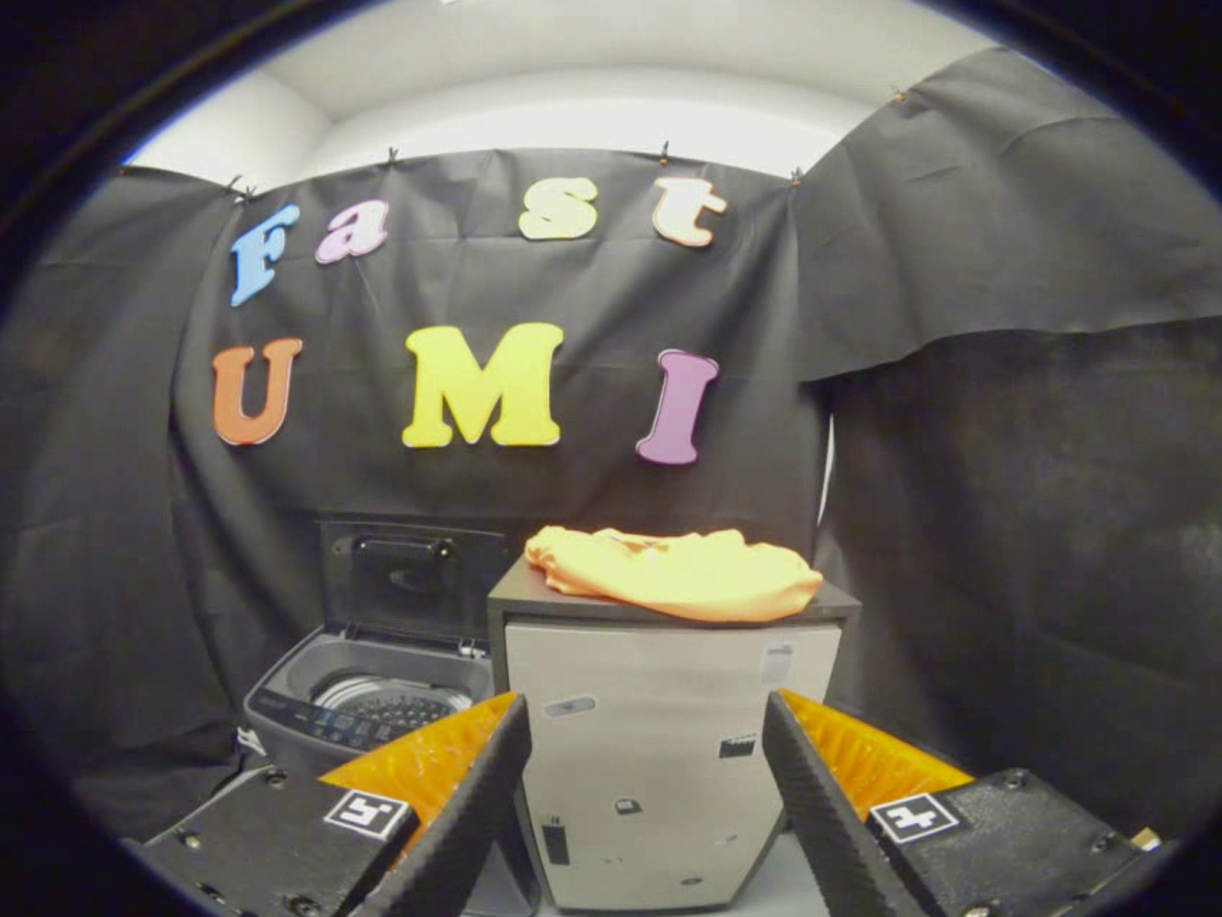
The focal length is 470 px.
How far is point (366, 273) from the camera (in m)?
0.805
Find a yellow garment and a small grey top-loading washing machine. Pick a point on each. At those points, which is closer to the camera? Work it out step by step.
Yellow garment: at (712, 578), depth ~ 47.1 cm
Small grey top-loading washing machine: at (392, 668), depth ~ 66.1 cm
Compare the depths: 47.1 < 66.1
Answer: yellow garment
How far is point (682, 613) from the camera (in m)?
0.427
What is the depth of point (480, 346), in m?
0.909
